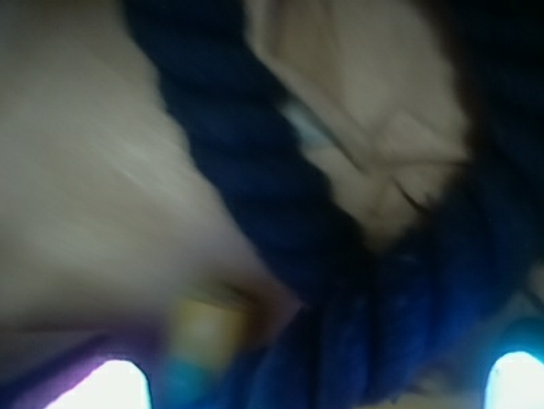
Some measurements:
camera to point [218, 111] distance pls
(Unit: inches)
~2.9 inches
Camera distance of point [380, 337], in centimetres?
~7.3 centimetres
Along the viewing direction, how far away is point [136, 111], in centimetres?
~7.8 centimetres
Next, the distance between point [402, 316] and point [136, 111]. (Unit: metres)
~0.056 metres
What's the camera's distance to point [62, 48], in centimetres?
~7.5 centimetres
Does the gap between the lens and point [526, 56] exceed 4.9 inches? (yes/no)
no
